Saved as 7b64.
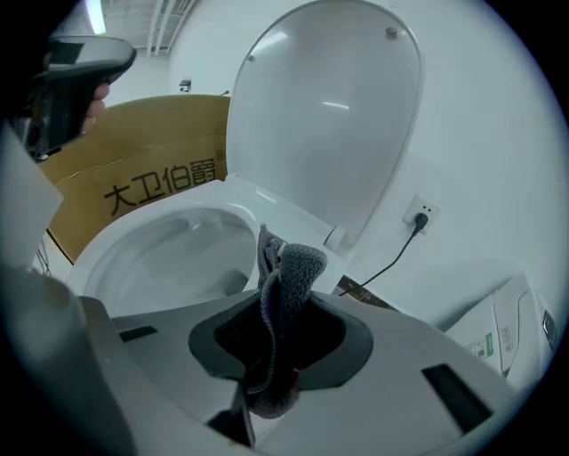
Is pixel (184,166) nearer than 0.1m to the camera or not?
nope
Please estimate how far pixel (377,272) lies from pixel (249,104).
roughly 0.531m
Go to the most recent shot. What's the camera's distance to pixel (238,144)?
roughly 0.269m
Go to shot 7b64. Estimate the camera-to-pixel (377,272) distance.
roughly 0.337m
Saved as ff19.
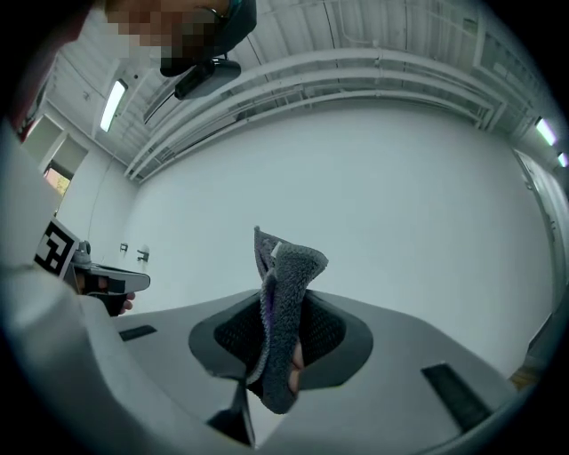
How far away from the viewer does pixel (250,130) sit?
roughly 1.226m
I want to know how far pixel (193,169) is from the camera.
roughly 1.283m
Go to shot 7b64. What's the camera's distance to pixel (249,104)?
roughly 0.211m
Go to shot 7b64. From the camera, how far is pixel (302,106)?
roughly 0.155m
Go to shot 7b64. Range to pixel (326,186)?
roughly 0.195m
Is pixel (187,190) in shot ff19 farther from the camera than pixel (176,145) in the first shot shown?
yep
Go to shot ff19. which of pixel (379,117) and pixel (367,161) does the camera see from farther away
pixel (379,117)
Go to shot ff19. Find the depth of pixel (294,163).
roughly 0.861m
